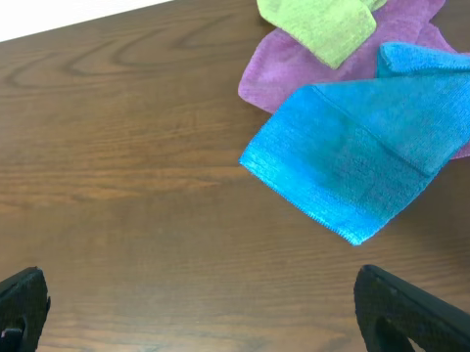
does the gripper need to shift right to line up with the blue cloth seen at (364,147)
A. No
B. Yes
B. Yes
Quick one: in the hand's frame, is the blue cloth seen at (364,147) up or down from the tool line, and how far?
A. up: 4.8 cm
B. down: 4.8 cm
B. down: 4.8 cm
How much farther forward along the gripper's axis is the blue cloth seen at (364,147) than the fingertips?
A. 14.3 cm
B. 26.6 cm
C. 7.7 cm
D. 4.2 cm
B. 26.6 cm
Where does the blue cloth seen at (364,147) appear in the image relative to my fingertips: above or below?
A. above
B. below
A. above
